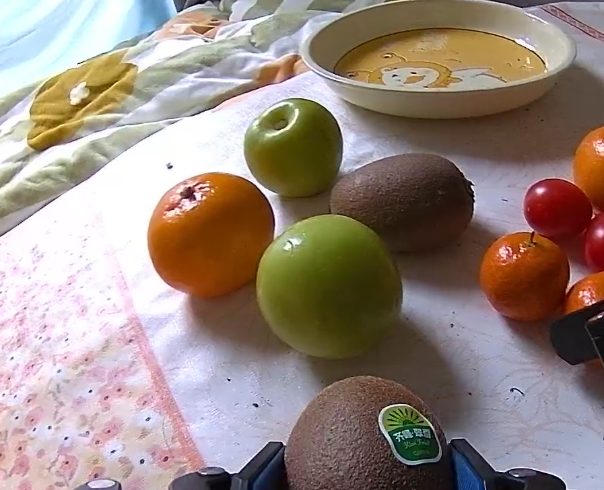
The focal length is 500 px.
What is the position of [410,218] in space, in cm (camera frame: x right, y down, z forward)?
(4.7, -1.2, 21.6)

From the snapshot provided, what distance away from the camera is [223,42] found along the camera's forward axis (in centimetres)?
87.3

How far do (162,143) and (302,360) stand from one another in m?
0.233

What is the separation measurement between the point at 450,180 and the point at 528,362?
0.289ft

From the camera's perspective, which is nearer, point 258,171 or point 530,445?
point 530,445

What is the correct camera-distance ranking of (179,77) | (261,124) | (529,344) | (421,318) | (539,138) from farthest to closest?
(179,77) > (539,138) > (261,124) > (421,318) > (529,344)

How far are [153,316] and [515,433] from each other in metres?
0.175

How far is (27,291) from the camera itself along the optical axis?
0.935 feet

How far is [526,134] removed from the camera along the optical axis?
0.945ft

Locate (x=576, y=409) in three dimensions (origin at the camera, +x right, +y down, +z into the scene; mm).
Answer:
(102, 59, 159)

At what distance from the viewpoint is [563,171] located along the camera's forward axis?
257 millimetres

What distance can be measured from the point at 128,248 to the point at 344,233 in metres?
0.154

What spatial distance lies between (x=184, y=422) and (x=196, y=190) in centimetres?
10.0

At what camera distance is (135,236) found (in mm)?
293

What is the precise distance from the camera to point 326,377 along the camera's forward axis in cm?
19.4

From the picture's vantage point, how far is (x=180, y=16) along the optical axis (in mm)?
1177

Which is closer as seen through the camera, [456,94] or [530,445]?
[530,445]

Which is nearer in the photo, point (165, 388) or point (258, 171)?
point (165, 388)

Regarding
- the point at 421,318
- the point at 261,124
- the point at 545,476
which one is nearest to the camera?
the point at 545,476

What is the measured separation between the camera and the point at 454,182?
220 millimetres

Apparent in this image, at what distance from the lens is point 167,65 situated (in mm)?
843

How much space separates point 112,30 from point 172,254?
56.08 inches

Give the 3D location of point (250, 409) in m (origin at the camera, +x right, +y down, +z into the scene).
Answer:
(-0.022, 0.065, 0.192)
